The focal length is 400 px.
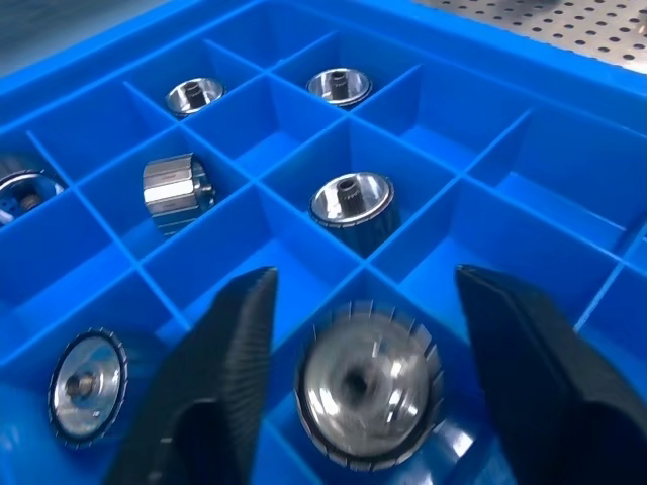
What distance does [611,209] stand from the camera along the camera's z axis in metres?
0.158

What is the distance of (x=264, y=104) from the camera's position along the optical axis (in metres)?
0.203

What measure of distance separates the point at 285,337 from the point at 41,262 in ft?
0.395

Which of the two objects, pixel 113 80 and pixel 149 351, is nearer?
pixel 149 351

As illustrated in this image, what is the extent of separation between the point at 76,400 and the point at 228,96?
14.3cm

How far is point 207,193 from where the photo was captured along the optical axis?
0.572 ft

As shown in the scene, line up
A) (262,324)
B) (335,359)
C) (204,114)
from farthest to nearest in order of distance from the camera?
(204,114) → (335,359) → (262,324)

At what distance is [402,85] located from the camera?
0.187m

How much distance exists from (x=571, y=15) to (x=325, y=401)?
33.1cm

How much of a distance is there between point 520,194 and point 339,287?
0.339 ft

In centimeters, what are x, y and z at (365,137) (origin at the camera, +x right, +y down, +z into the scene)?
(1.8, -4.8, 17.0)

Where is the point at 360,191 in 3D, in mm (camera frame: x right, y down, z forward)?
(15, -23, 161)

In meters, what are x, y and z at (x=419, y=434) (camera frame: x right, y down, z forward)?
(0.025, 0.048, 0.101)

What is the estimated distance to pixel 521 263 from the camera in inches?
5.68

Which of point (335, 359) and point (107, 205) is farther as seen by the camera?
point (107, 205)

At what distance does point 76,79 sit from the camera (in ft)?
0.626

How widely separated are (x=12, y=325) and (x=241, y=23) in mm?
192

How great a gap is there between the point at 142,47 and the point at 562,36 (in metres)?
0.273

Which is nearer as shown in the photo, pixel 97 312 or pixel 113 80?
pixel 97 312

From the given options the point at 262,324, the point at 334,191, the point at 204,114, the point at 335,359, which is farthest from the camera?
the point at 204,114

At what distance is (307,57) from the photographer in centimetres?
20.8

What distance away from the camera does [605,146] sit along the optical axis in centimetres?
14.6

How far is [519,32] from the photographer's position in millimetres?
279
